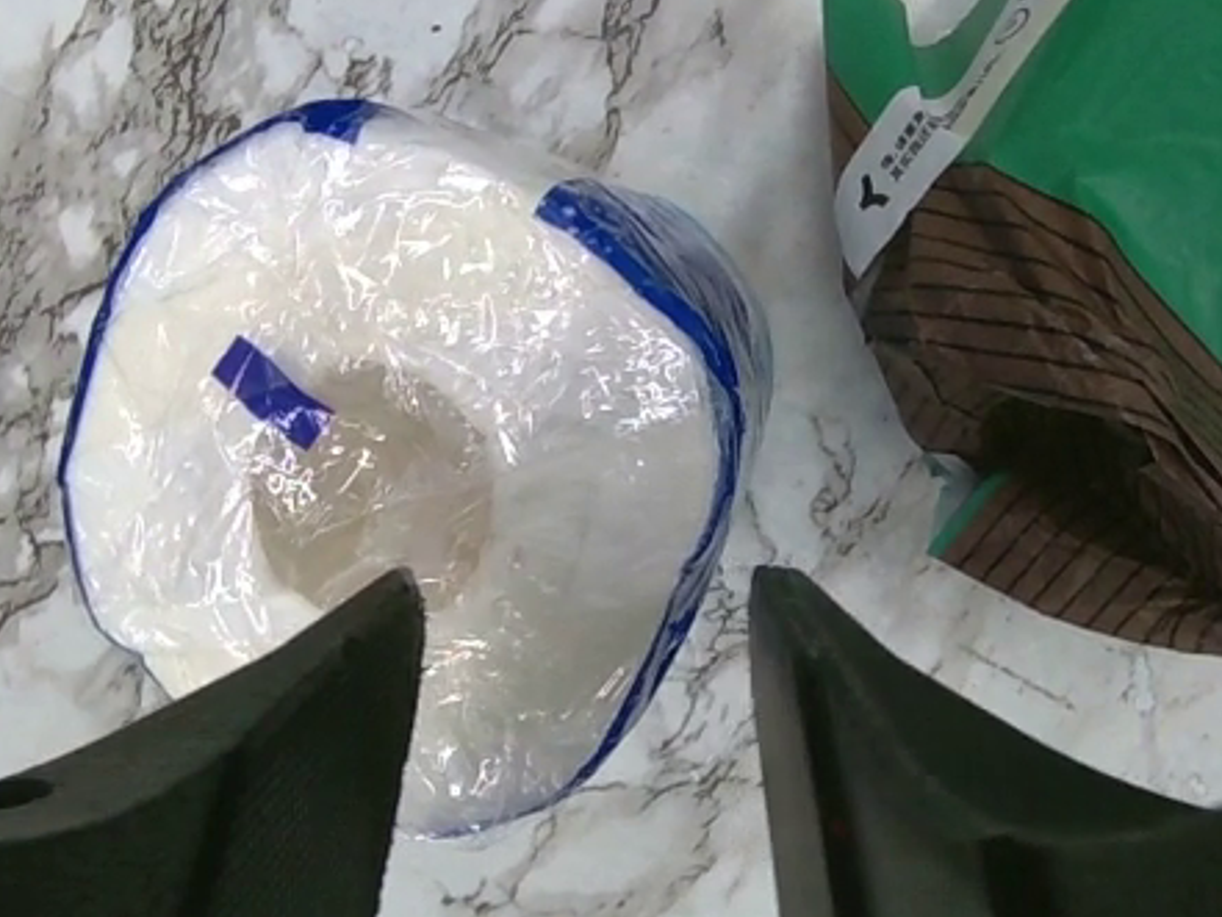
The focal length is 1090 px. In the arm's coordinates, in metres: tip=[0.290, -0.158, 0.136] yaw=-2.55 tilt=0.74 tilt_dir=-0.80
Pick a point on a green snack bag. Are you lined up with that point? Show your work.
Green snack bag: at (1179, 214)
Going straight down, the gripper lands at: (586, 592)
Offset right in the image ≈ 0.088 m
Offset up in the image ≈ 0.052 m
Image right, in the arm's axes = (cos(yaw), sin(yaw)) = (cos(-2.55), sin(-2.55)) = (-0.830, -0.558)
Image up, in the arm's axes = (-sin(yaw), cos(yaw)) = (0.558, -0.830)
Move = offset right · image right + offset up · image up = 0.088 · (-0.830, -0.558) + 0.052 · (0.558, -0.830) = (-0.044, -0.092) m
New position = tip + move = (0.290, -0.158) + (-0.044, -0.092) = (0.246, -0.250) m
Length of the move = √((-0.044)² + (-0.092)²) = 0.102 m
Lined up (within 0.02 m)? 0.102 ≥ 0.02, so no
